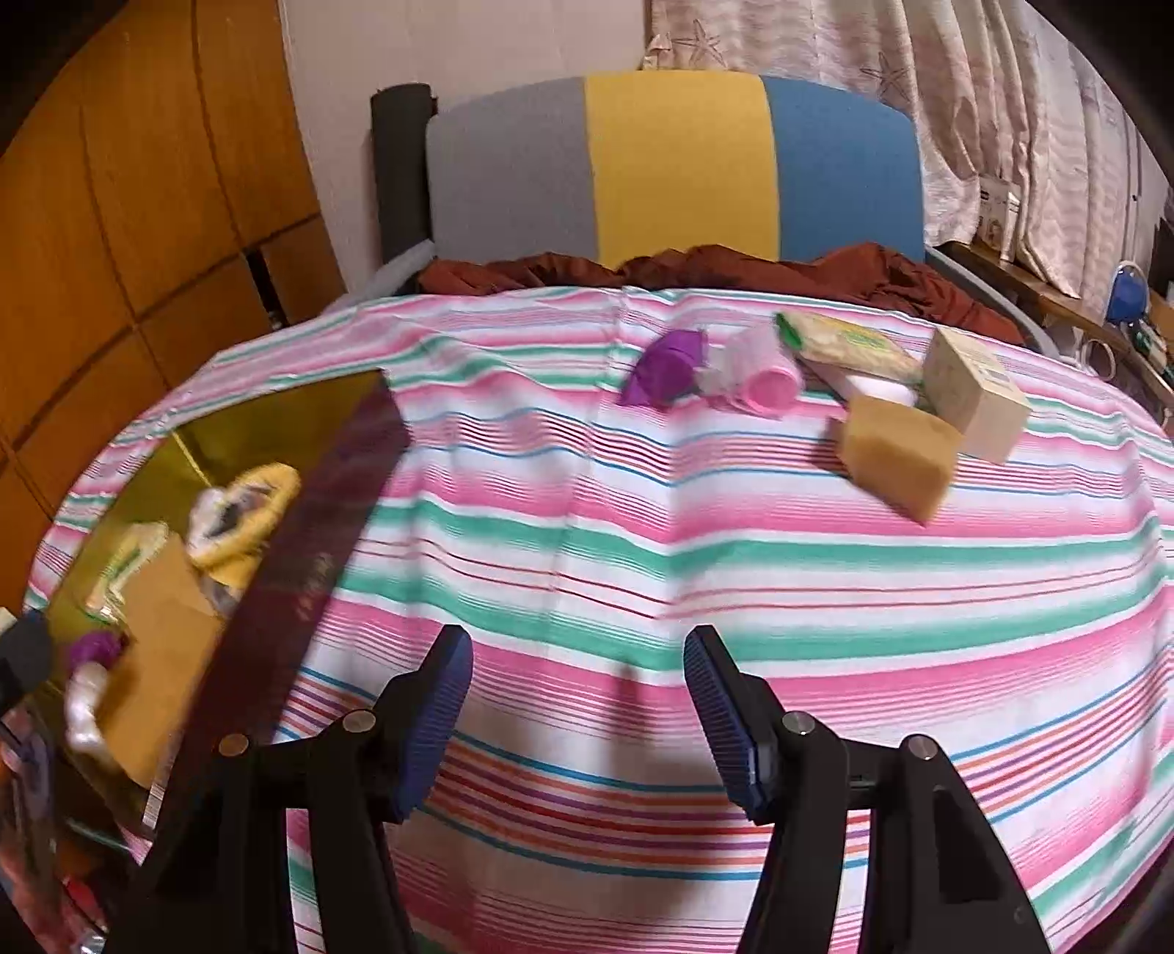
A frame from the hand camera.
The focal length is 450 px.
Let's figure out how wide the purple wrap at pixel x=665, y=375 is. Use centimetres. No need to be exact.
Approximately 4 centimetres.
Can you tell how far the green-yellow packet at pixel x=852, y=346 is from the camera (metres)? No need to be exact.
Approximately 0.23 metres.
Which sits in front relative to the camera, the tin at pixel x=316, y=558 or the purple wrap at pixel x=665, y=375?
The tin.
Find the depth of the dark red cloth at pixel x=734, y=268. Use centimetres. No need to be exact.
Approximately 39 centimetres.
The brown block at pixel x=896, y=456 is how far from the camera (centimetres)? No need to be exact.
Approximately 17 centimetres.
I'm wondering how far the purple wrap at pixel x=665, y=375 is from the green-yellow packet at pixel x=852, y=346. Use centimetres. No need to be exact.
Approximately 12 centimetres.
